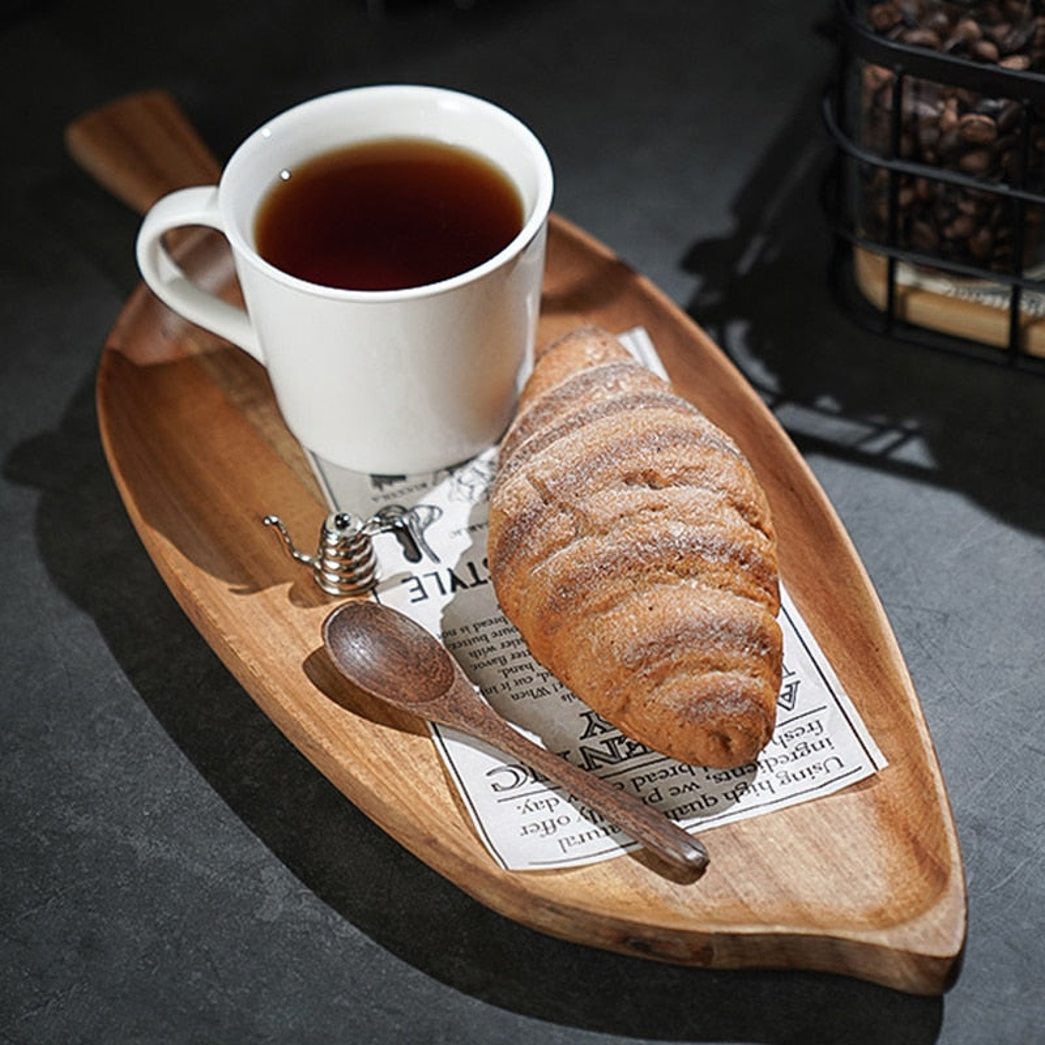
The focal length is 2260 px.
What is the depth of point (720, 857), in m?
0.557
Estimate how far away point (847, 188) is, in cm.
72.3
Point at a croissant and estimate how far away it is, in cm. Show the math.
Pixel: (636, 555)
Endpoints: (554, 344), (723, 767)
Size in the image = sqrt((723 - 554)^2 + (767 - 344)^2) = 456 px
Real size ≈ 11.7 cm
Depth = focal length * real size / size in the image = 2260 * 11.7 / 456 = 58.0 cm
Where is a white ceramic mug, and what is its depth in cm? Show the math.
Pixel: (372, 336)
Endpoints: (255, 132), (486, 446)
Size in the image = sqrt((486 - 255)^2 + (446 - 132)^2) = 390 px
Real size ≈ 11.1 cm
Depth = focal length * real size / size in the image = 2260 * 11.1 / 390 = 64.3 cm
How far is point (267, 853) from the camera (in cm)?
59.0
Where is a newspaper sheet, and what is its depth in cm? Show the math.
Pixel: (564, 721)
Endpoints: (314, 463), (780, 807)
Size in the image = sqrt((780 - 314)^2 + (807 - 463)^2) = 579 px
Real size ≈ 15.0 cm
Depth = focal length * real size / size in the image = 2260 * 15.0 / 579 = 58.5 cm
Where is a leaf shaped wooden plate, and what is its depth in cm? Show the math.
Pixel: (271, 630)
Endpoints: (75, 153), (956, 956)
Size in the image = sqrt((956 - 75)^2 + (956 - 153)^2) = 1192 px
Real size ≈ 31.7 cm
Depth = focal length * real size / size in the image = 2260 * 31.7 / 1192 = 60.1 cm
